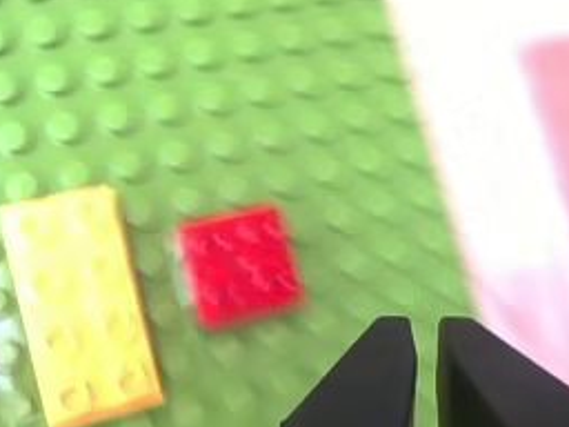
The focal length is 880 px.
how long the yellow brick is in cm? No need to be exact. 7 centimeters.
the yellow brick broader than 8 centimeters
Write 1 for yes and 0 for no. 0
